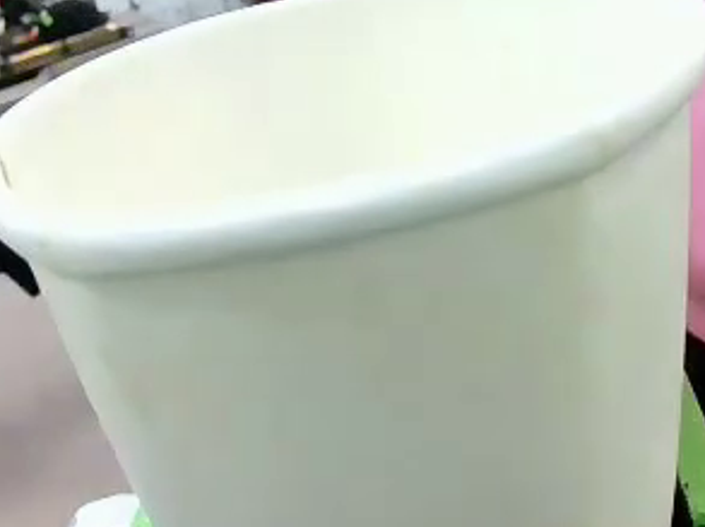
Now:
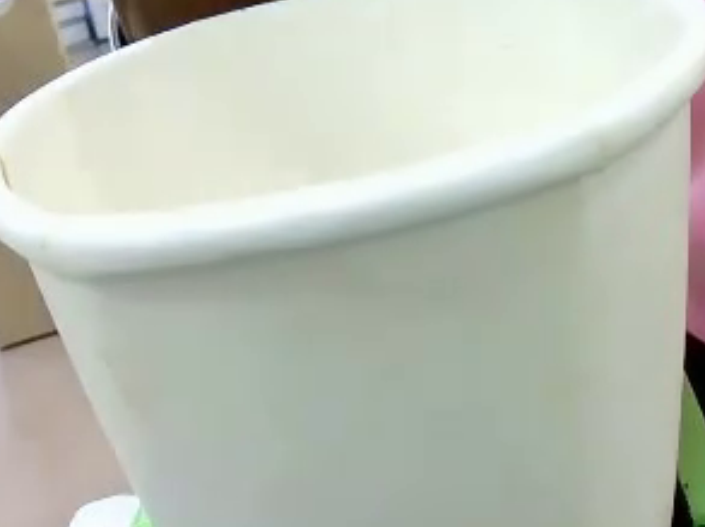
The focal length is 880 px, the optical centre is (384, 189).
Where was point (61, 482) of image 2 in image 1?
out of view
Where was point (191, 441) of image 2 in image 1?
on the gripper
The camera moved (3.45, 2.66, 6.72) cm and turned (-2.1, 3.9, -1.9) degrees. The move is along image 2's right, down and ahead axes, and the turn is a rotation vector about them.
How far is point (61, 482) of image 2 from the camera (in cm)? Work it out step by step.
Same point in image 1: out of view, so can't triangulate
Depth ≈ 35.6 cm
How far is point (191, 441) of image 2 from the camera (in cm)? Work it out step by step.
Same point in image 1: it moves with the camera, so can't triangulate
Depth ≈ 7.4 cm
